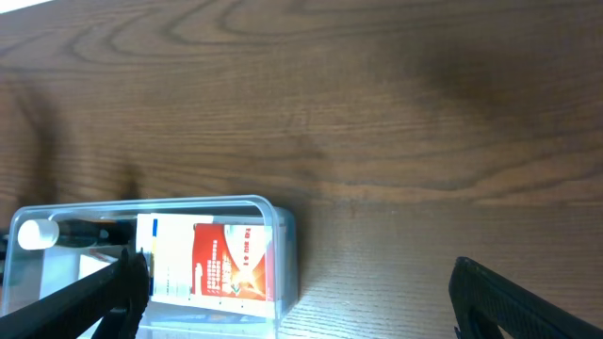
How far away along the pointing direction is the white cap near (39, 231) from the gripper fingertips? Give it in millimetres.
Roughly 175mm.

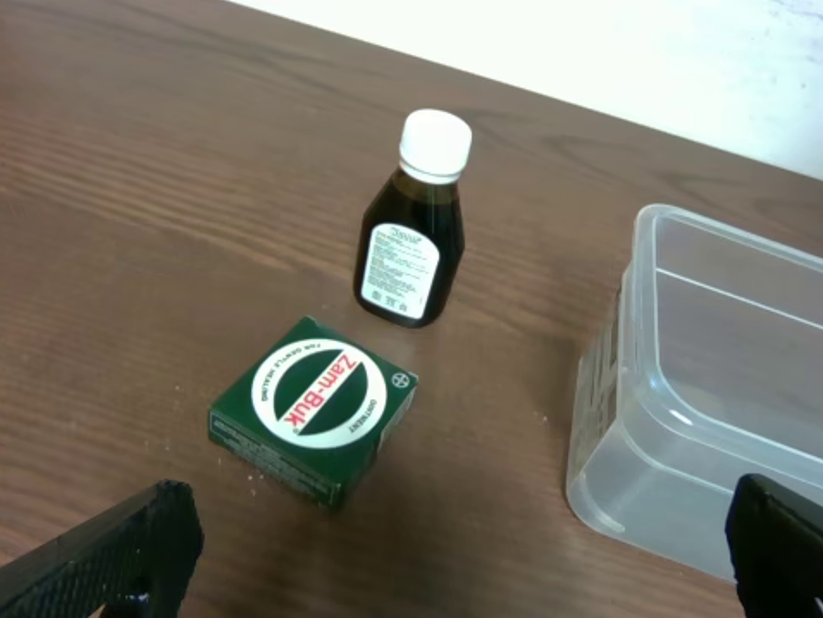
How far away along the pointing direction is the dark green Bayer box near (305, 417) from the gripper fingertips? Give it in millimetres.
Roughly 115mm.

